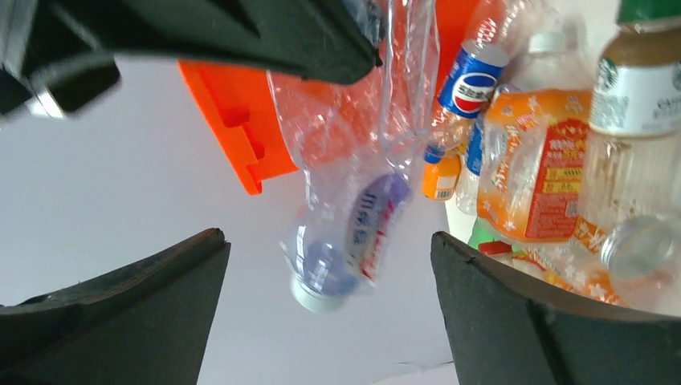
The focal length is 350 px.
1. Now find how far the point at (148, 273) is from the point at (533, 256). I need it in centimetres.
About 40.8 centimetres
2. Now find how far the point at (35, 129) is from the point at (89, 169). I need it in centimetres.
About 11.4 centimetres
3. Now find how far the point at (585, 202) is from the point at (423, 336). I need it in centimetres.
About 61.8 centimetres
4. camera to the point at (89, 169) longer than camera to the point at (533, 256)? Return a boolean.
True
